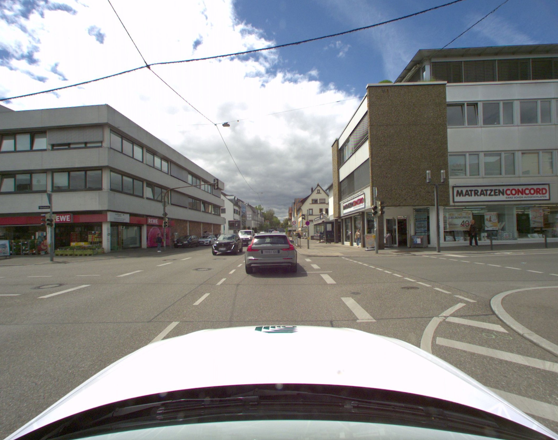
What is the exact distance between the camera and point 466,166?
1741 cm

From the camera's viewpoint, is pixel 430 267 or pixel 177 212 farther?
pixel 177 212

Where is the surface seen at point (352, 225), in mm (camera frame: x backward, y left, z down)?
(-24005, -6754, 537)

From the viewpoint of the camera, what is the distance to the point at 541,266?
28.5 ft

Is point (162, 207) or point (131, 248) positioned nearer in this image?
point (131, 248)

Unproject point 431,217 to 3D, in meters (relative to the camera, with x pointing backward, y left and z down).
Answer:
(-17.52, -10.25, -0.16)

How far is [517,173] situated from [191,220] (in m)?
35.8

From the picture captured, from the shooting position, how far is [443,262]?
10.4 meters

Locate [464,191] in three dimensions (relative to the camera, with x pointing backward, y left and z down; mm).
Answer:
(-17114, -12054, -1804)

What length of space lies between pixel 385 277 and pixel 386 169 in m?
11.3

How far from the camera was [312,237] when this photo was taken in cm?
4802

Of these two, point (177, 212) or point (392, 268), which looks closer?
point (392, 268)

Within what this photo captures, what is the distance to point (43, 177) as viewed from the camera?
22.0 meters

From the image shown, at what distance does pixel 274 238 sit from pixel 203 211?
3562 cm

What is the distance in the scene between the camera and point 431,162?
1707 centimetres

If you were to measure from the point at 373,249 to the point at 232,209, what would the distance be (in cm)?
6618

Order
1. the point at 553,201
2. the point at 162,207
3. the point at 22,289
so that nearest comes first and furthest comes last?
the point at 22,289 → the point at 553,201 → the point at 162,207

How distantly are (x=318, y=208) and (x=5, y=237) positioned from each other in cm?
5641

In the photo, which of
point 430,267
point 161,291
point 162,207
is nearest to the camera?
point 161,291

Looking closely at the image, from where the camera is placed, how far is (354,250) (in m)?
18.1

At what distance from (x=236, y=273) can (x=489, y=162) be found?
18.5 m

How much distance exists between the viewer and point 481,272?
795 cm

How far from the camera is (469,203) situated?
17214mm
